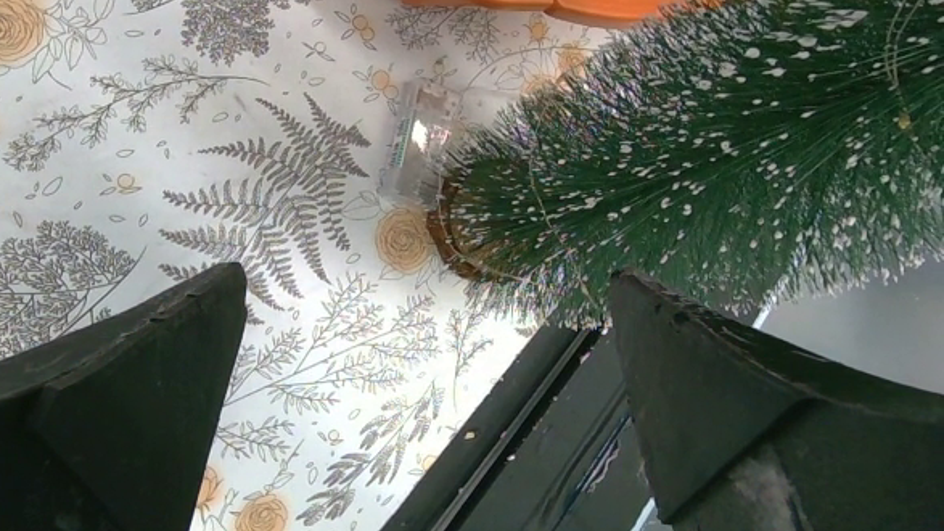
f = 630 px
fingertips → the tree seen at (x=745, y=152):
9.6cm.
